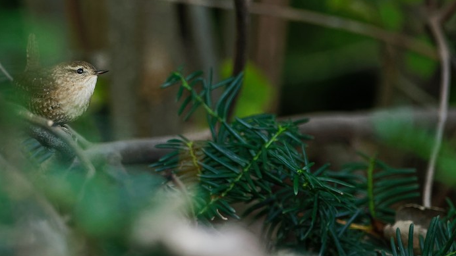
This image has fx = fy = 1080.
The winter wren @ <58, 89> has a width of 5.3cm.
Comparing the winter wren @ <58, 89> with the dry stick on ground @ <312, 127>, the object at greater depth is the dry stick on ground.
